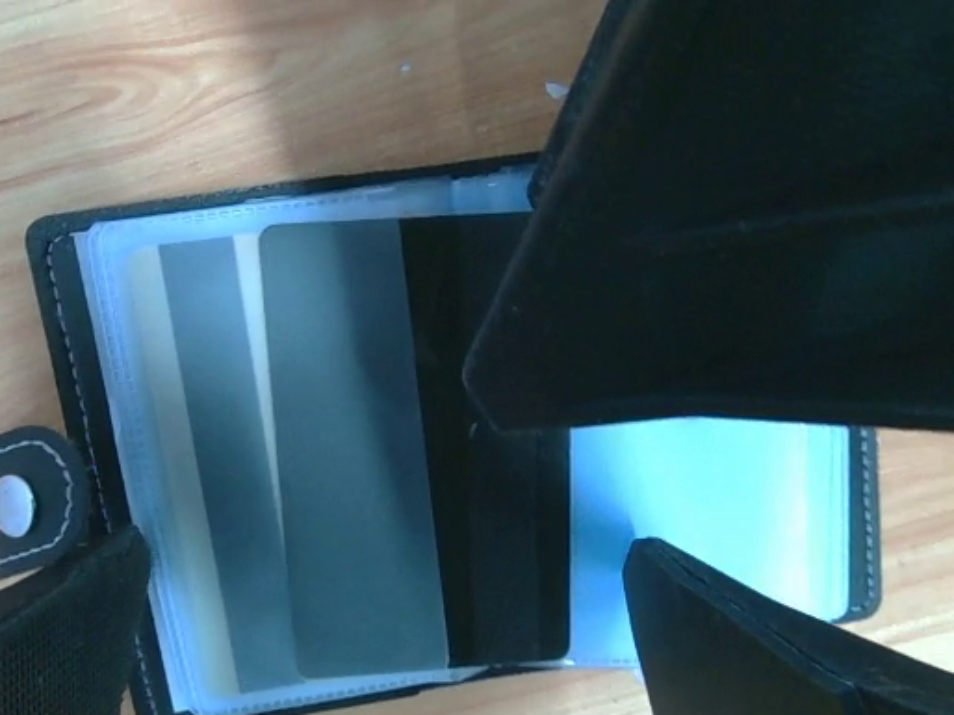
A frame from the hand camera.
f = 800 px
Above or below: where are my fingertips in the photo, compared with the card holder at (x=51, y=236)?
Below.

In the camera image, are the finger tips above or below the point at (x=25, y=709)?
Above.

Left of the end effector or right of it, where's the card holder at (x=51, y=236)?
Left.

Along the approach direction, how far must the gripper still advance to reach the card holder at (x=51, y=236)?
About 4.0 centimeters.

